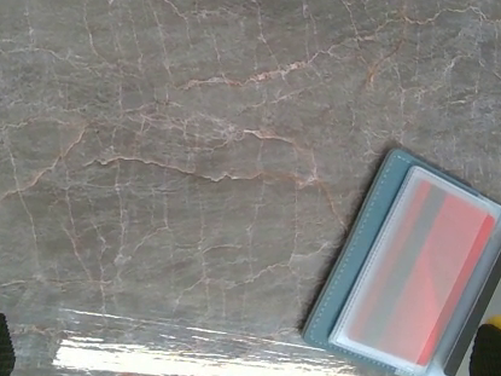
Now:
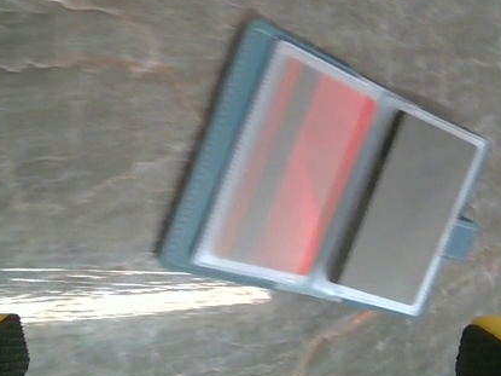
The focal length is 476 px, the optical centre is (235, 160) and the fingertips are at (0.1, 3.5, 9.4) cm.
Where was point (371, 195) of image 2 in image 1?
[488, 301]
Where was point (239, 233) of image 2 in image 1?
[369, 321]
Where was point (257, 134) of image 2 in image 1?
[391, 240]
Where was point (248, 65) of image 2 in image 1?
[386, 184]
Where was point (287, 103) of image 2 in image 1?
[417, 216]
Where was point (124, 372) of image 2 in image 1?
out of view
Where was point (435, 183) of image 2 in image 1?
out of view
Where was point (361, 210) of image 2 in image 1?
[478, 313]
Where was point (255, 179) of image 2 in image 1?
[386, 276]
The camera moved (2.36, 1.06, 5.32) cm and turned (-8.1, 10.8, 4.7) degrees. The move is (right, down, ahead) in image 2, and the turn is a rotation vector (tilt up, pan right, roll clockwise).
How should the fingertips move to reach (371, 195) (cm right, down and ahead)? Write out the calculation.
In image 1: (488, 301)
Lens distortion: small, but the point shifts too little to triangulate reliably
Estimated depth ≈ 21.9 cm
Right of the camera = (x − centre x) × depth ÷ focal length = (371 − 235) × 21.9 ÷ 476 = 6.3 cm
Down from the camera = (y − centre y) × depth ÷ focal length = (195 − 160) × 21.9 ÷ 476 = 1.6 cm
From the fingertips = (right, down, depth) − fingertips = (6.3, 1.6, 21.9) − (0.1, 3.5, 9.4) = (6.2, -1.9, 12.5) cm
If I closed now, would that point be between the fingertips? no
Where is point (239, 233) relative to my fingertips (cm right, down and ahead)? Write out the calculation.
In image 1: (369, 321)
Lens distortion: small
With the camera's turn undone = (369, 321) rotated by (8.1, -10.8, -4.7) degrees = (282, 238)
Shift in x = 282 − 239 = 43 px
Pixels from centre = 282 − 235 = 47 px
Depth = (focal length × move right − pixels from centre × move ahead) ÷ shift = (476 × 2.36 − 47 × 5.32) ÷ 43 = (1123.36 − 250.04) ÷ 43 = 873.32 ÷ 43 = 20.3 cm
Right of the camera = (x − centre x) × depth ÷ focal length = (239 − 235) × 20.3 ÷ 476 = 0.2 cm
Down from the camera = (y − centre y) × depth ÷ focal length = (233 − 160) × 20.3 ÷ 476 = 3.1 cm
From the fingertips = (right, down, depth) − fingertips = (0.2, 3.1, 20.3) − (0.1, 3.5, 9.4) = (0.1, -0.4, 10.9) cm
If I closed now, would that point be between the fingertips? no
